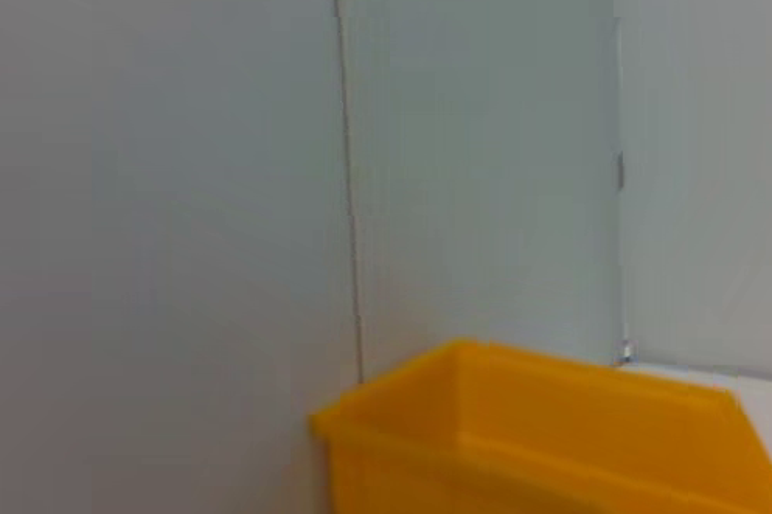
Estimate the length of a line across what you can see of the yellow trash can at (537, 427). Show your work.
Actual size ≈ 23.2 cm
Edges: (311, 427), (754, 427)
Apparent size = 754 - 311 = 443 px
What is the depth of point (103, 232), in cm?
40.9
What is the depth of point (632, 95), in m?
0.851
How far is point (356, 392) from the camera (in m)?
0.546
